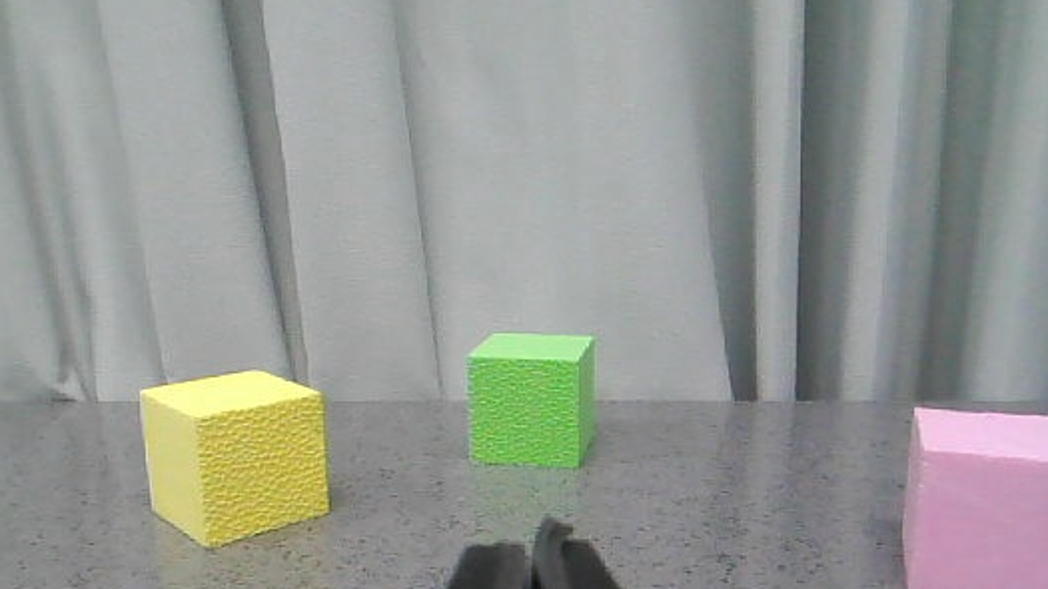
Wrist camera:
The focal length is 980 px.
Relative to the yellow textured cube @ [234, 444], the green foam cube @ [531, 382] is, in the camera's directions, 13 centimeters to the right, 3 centimeters up and 9 centimeters forward.
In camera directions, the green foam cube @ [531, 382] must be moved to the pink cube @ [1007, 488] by 17 centimeters to the right, 4 centimeters down and 16 centimeters back.
